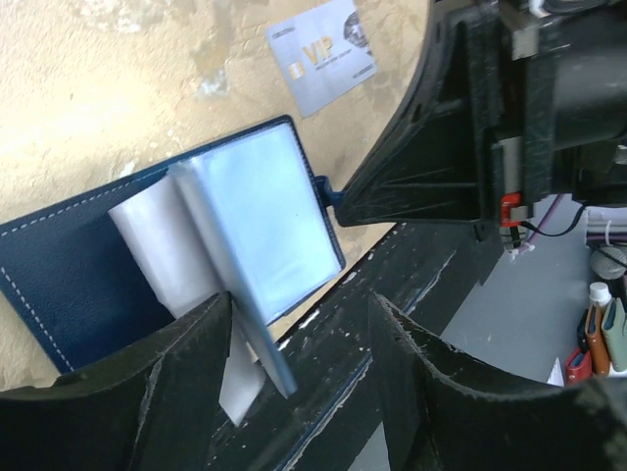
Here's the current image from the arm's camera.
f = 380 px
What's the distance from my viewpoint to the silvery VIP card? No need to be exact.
0.24 m

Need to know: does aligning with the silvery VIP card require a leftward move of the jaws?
no

